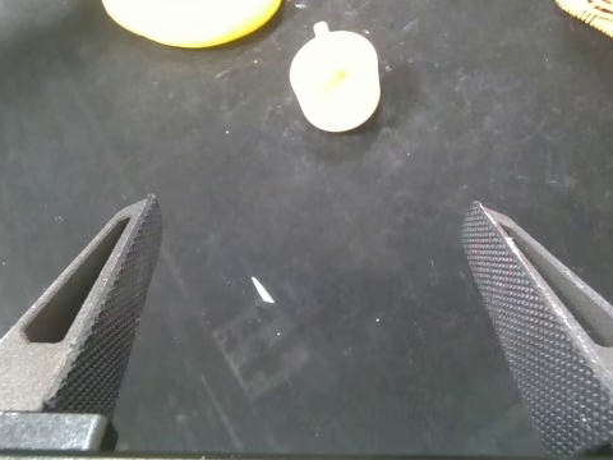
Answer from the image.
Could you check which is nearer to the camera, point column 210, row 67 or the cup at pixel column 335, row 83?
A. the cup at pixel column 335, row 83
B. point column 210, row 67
A
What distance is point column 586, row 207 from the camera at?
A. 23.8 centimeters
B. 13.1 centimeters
A
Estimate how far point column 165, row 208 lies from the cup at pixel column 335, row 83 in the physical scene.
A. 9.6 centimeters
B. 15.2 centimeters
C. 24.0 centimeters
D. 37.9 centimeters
B
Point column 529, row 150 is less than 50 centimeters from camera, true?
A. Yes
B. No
A
